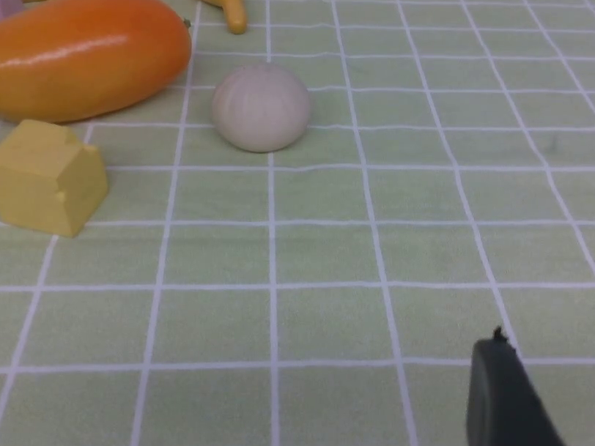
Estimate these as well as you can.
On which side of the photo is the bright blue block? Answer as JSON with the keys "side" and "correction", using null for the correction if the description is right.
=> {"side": "left", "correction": "The block is yellow, not bright blue."}
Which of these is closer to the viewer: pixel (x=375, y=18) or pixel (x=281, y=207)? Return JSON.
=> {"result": "pixel (x=281, y=207)"}
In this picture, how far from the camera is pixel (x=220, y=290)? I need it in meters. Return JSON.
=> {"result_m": 0.275}
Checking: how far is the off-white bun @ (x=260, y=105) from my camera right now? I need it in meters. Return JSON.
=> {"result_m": 0.325}
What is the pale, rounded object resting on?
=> A green surface with a grid pattern
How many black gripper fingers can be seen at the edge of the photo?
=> One black gripper finger can be seen.
